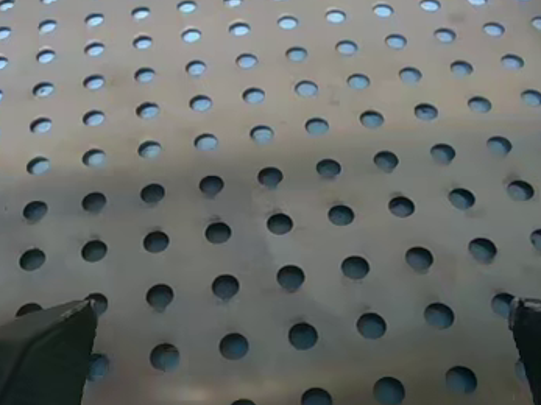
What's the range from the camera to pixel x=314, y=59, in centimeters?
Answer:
Around 20 cm.
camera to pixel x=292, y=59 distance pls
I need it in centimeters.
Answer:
Roughly 20 cm from the viewpoint.
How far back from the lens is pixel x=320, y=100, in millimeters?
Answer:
Roughly 185 mm.
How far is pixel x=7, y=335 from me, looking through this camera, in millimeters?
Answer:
Somewhere near 76 mm.
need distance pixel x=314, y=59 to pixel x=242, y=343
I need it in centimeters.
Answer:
Straight line: 10 cm.
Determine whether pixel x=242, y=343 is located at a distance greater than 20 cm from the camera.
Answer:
No.
